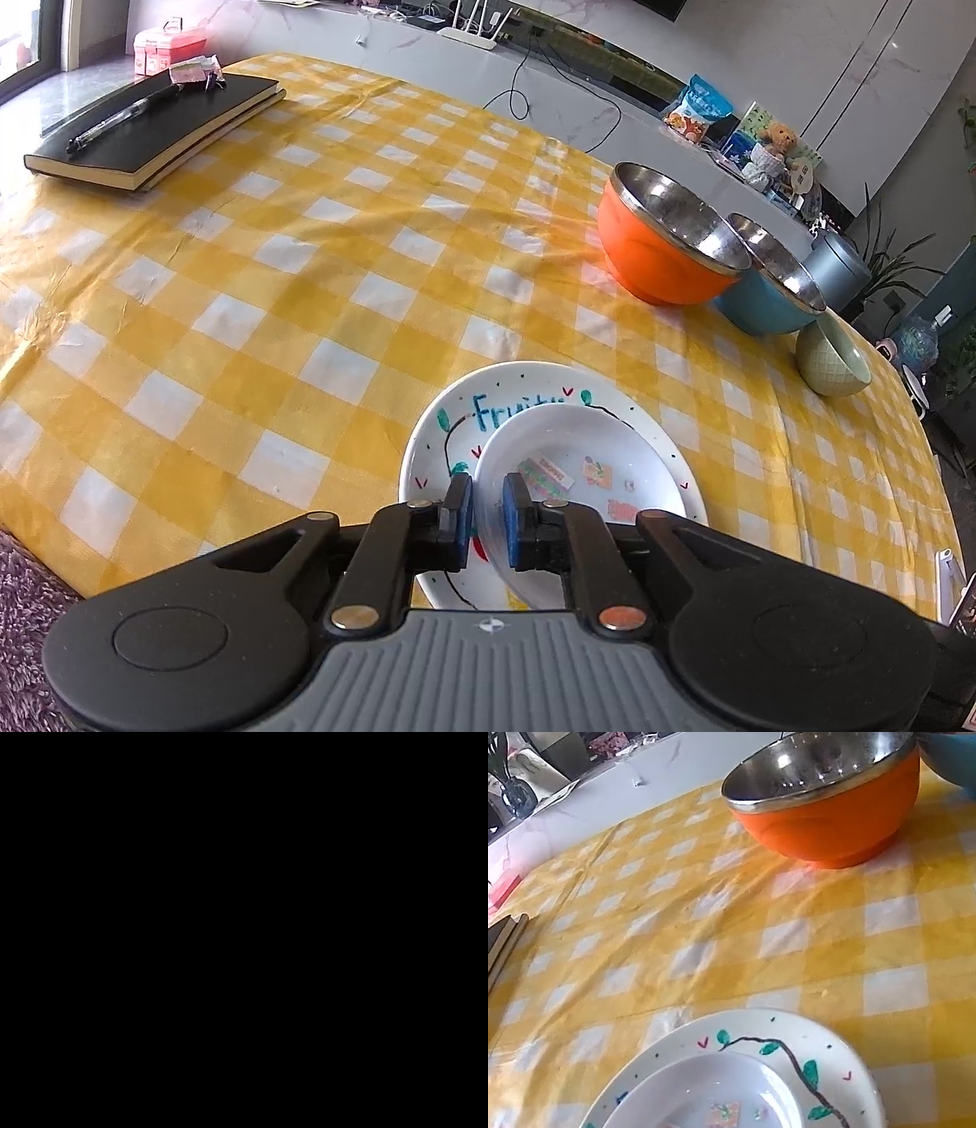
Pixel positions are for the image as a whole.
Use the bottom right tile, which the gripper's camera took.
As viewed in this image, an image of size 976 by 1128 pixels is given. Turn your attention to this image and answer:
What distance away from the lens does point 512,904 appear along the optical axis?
0.599 m

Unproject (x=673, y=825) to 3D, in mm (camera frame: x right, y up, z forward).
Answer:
(-61, 109, 500)

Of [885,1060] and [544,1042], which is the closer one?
[885,1060]

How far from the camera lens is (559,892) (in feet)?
1.723

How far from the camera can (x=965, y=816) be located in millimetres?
283

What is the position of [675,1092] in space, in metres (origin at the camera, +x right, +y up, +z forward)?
(-0.022, -0.060, 0.176)

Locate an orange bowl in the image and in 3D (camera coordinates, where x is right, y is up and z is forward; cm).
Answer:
[836,822], at (5.3, 5.8, 25.3)

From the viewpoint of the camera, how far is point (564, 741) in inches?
70.89

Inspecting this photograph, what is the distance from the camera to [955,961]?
7.92 inches

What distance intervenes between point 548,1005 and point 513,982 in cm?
8.8

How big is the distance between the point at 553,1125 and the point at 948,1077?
20.7cm

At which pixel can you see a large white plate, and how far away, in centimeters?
[842,1078], 16.3 centimeters

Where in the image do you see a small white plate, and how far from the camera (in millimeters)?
(704, 1091), 173 millimeters

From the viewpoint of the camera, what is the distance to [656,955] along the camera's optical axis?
0.318m

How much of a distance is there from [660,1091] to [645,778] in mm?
1536

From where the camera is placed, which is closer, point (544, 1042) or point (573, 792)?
point (544, 1042)

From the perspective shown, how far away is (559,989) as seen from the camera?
35.6cm

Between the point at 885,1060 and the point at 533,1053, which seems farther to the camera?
the point at 533,1053

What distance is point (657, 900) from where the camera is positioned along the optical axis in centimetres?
37.8

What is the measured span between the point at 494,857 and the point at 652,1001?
189.4 centimetres
